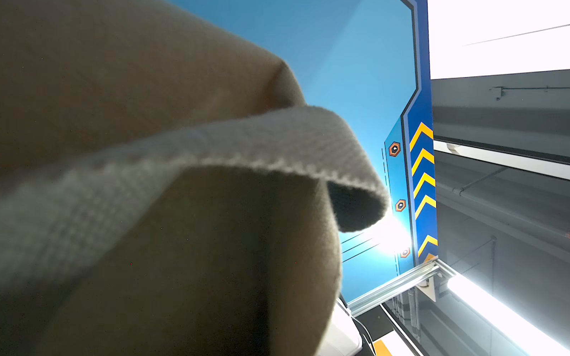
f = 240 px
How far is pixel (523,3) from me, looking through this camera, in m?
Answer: 1.280 m.
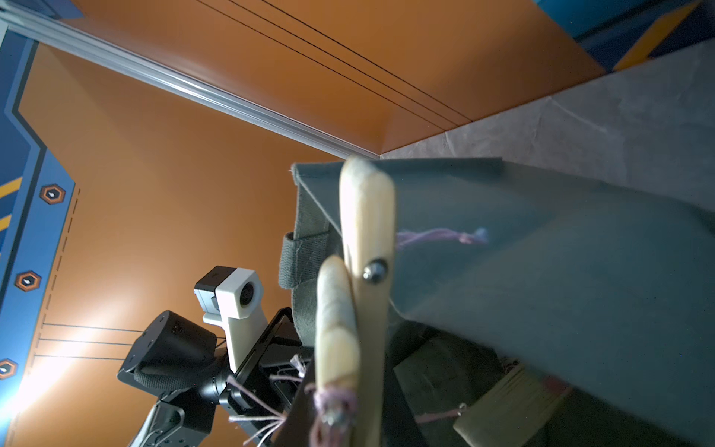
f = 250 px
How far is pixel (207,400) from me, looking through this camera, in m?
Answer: 0.284 m.
